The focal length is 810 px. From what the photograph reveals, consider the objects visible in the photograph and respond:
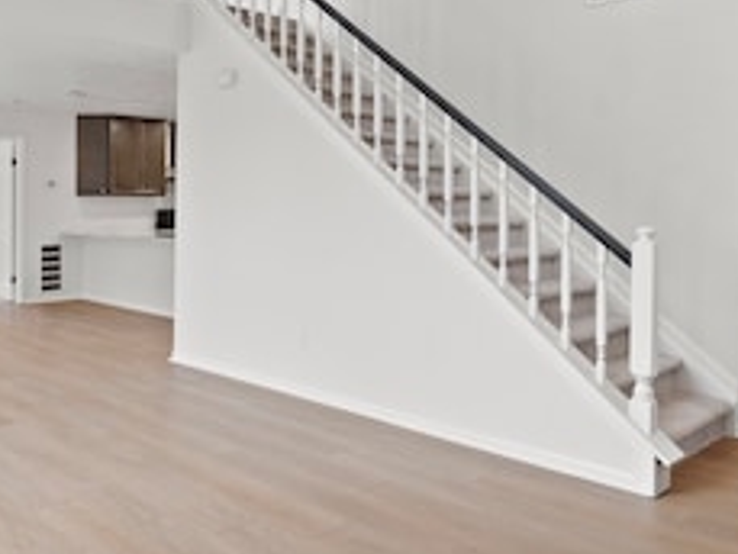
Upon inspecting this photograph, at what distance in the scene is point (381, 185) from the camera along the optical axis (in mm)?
4575

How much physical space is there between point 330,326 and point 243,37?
76.9 inches

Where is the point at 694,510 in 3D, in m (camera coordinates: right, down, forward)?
(1.26, 0.92, 3.75)

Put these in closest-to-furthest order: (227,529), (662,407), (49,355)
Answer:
(227,529) → (662,407) → (49,355)

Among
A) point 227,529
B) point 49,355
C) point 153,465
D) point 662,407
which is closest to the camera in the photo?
point 227,529

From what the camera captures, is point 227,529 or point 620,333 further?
point 620,333

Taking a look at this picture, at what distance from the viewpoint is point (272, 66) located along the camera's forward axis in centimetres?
500

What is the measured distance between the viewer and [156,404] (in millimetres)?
4763

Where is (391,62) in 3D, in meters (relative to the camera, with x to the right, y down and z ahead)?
(0.10, -1.26, 4.72)

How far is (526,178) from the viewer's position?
416cm

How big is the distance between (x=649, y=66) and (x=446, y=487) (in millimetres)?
2740

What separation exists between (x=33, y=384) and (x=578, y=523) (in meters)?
3.38

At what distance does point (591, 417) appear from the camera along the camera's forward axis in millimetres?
4026

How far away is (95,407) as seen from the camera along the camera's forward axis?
4650mm

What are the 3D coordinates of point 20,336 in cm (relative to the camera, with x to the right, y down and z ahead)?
(-302, 51, 665)

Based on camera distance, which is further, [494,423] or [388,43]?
[388,43]

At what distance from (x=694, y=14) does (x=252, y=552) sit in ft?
12.2

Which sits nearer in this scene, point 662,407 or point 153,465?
point 153,465

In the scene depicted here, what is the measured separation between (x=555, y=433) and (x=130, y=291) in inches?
221

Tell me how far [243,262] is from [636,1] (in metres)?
2.83

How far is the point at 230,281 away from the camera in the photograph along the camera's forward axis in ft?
17.8

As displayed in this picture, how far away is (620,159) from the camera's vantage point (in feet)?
16.7

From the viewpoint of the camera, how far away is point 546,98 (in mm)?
5356
